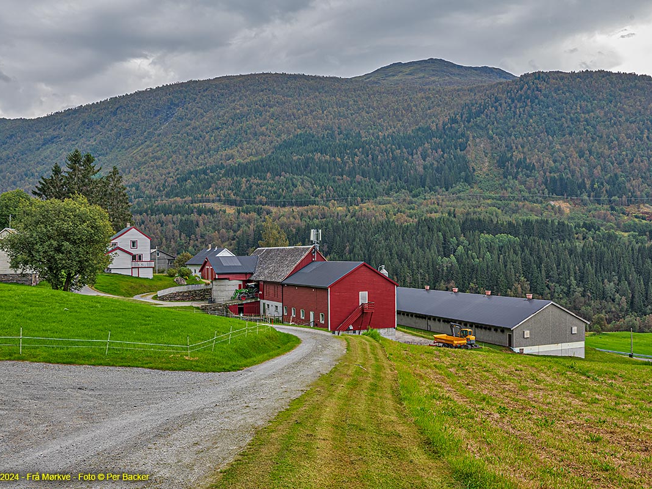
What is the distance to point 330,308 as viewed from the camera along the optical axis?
54.6 m

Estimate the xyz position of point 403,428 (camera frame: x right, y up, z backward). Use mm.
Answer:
(2130, -5059, -13818)

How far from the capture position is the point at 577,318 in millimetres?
59932

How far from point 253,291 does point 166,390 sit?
2056 inches

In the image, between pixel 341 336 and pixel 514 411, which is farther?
pixel 341 336

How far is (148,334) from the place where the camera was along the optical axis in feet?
89.9

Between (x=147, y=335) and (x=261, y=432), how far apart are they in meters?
16.2

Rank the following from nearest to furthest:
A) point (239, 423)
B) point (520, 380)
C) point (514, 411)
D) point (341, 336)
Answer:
1. point (239, 423)
2. point (514, 411)
3. point (520, 380)
4. point (341, 336)

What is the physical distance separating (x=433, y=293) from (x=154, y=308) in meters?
48.7

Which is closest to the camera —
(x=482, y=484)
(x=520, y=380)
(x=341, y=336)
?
(x=482, y=484)

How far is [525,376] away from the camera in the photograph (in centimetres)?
2798

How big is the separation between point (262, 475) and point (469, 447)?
539 centimetres

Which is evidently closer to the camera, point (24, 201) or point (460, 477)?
point (460, 477)

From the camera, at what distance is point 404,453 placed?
11.6 meters

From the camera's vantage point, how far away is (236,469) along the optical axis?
32.9ft

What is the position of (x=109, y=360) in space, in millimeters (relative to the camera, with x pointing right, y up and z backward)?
(-9614, -5185, -22548)

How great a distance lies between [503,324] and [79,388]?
1878 inches

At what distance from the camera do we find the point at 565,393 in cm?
2304

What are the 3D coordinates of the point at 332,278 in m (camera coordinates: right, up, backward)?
(0.68, -3.79, -56.03)

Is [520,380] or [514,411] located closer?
[514,411]

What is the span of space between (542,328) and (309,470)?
176 feet

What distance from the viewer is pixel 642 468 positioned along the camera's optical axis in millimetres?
11741

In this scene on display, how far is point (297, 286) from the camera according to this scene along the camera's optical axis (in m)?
60.9
